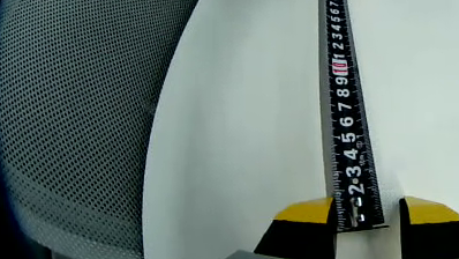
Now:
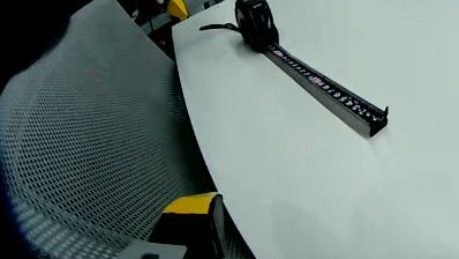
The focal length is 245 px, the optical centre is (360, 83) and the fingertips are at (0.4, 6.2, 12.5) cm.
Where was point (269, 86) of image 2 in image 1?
[293, 16]
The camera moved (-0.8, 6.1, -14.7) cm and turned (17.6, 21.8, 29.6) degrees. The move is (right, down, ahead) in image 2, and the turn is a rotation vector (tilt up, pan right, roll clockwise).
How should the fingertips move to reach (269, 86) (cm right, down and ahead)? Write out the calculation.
Match in image 1: (293, 16)
Lens distortion: small
Without the rotation = (293, 16) rotated by (-17.6, -21.8, -29.6) degrees = (170, 162)
Disparity in x = 170 - 269 = -99 px
Pixels from centre = 170 - 360 = -190 px
Depth = (focal length * move right - pixels from centre * move ahead) / disparity = (245 * (-0.8) - (-190) * (-14.7)) / (-99) = (-196 - 2793) / (-99) = -2989 / (-99) = 30.2 cm
Right of the camera: about -11.8 cm
Down from the camera: about 0.3 cm
Offset = (right, down, depth) - fingertips = (-11.8, 0.3, 30.2) - (0.4, 6.2, 12.5) = (-12.2, -5.9, 17.7) cm
Between the fingers? no
